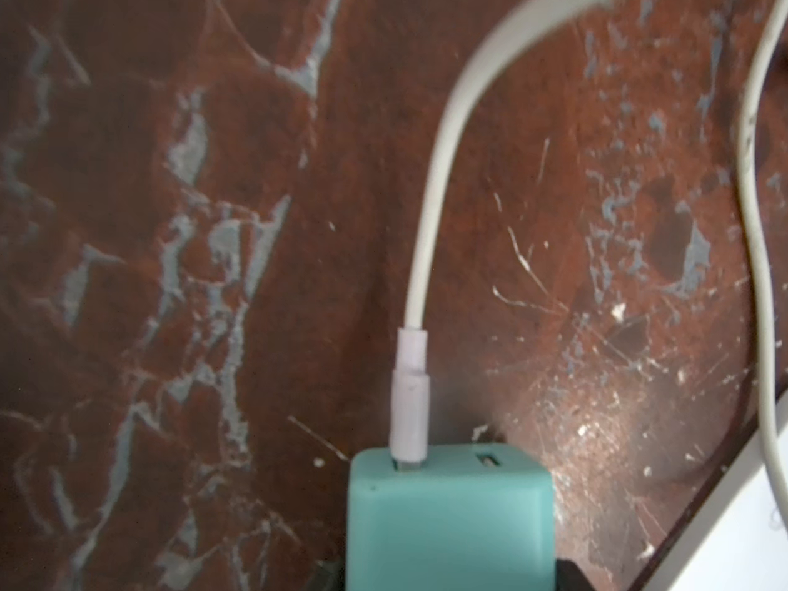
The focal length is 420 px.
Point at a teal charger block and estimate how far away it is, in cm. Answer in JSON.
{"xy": [450, 567], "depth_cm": 7.6}
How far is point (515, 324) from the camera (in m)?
0.104
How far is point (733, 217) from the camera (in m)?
0.115
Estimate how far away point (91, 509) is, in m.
0.088
